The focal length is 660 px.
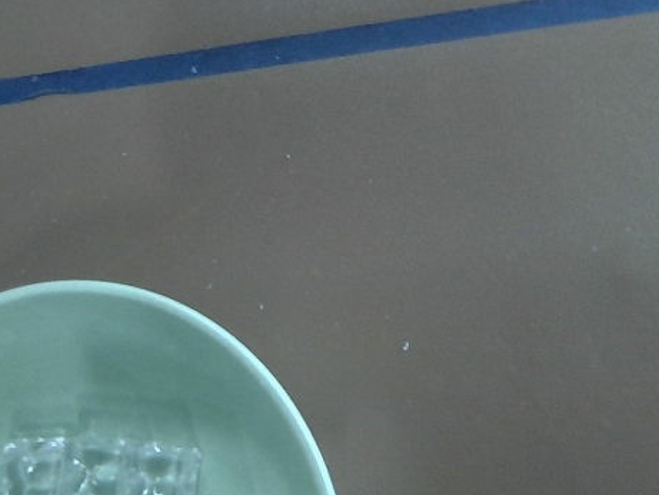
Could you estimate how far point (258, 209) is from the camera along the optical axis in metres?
0.225

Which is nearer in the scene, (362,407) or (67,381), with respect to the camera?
(67,381)

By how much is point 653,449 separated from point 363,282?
10.0 cm

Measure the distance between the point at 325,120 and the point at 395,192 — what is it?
0.034m

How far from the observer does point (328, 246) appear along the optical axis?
0.223m

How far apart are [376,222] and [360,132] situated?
31 mm

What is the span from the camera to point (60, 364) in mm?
191

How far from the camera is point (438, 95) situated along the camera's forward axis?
0.224 metres

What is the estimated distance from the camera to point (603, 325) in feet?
0.705

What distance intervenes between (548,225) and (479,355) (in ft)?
0.155

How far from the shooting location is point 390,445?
0.217 metres

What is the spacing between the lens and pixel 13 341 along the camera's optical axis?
0.183 metres

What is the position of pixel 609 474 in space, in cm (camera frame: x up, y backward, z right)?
(-6.9, -21.2, 8.5)

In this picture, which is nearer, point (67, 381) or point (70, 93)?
point (67, 381)

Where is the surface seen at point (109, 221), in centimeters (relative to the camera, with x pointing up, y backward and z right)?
(0.9, -22.9, -7.8)

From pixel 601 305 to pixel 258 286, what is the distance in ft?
0.359

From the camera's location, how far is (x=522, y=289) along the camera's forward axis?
0.217m

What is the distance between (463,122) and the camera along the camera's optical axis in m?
0.222

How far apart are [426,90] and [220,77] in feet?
0.236

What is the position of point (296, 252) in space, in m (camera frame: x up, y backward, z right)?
(-0.002, -0.223, -0.011)
